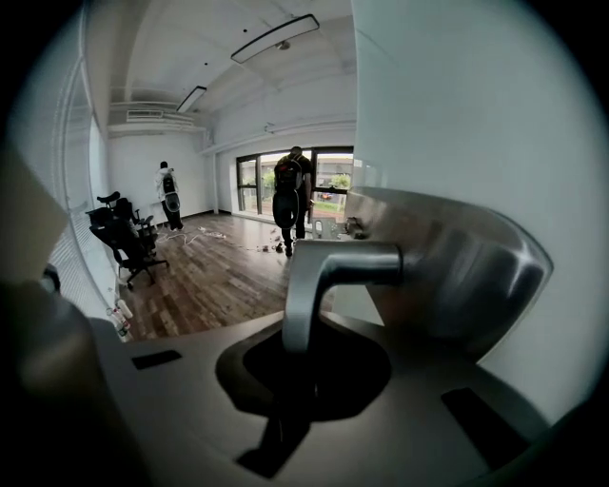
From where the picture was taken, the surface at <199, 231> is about 3.0 m away.
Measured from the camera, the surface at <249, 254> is 2.2 m away.
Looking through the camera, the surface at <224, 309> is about 1.2 m away.
